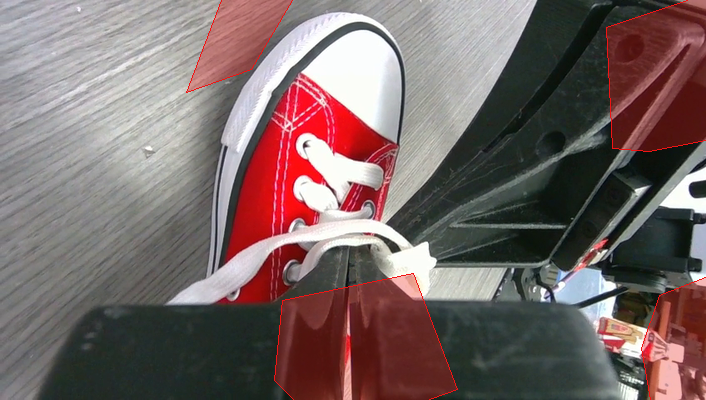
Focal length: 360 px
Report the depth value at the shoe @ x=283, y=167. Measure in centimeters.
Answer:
13.0 centimeters
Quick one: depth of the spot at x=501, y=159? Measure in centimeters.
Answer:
12.8 centimeters
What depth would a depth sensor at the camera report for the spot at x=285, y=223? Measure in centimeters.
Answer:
12.9 centimeters
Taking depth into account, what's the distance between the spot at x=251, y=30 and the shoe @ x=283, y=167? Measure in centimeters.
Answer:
7.8 centimeters
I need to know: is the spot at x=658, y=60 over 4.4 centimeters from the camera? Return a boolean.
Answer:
true
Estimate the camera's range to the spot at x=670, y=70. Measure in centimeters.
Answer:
10.2 centimeters
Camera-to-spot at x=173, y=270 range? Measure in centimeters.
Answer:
14.9 centimeters
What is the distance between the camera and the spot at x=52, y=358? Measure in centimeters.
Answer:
12.3 centimeters
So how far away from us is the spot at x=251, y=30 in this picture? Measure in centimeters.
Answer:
16.5 centimeters
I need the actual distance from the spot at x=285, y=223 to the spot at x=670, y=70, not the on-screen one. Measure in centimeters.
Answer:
12.6 centimeters
